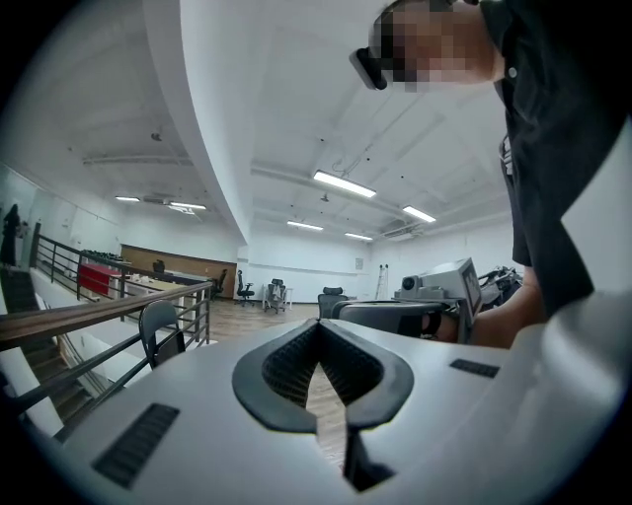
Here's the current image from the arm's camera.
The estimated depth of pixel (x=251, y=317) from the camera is 3.49 metres.
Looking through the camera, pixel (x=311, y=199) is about 4.28 metres away.
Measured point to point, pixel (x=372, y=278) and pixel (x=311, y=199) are 4.49 metres apart.
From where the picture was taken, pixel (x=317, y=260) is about 6.18 metres away.
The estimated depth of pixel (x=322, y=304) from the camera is 2.36 metres.
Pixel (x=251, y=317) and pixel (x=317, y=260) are 3.45 metres apart.
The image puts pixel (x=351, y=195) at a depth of 3.79 metres.
